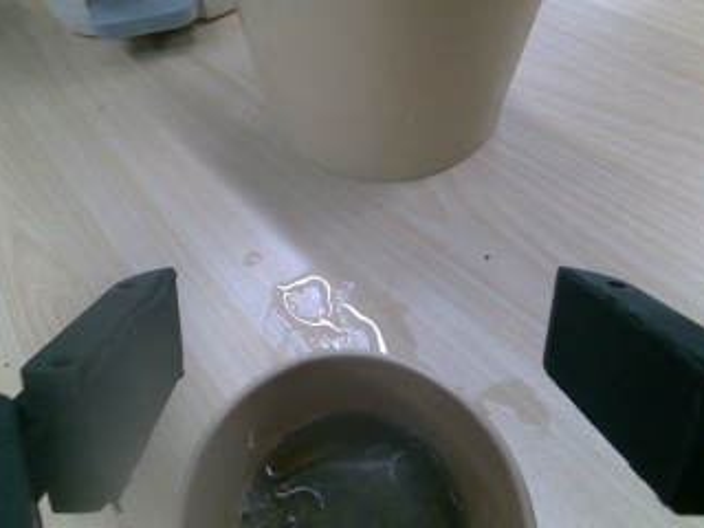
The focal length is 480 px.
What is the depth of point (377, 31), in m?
0.173
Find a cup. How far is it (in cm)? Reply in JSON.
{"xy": [383, 71], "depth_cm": 18.9}
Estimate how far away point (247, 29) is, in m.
0.221
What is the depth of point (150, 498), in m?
0.178
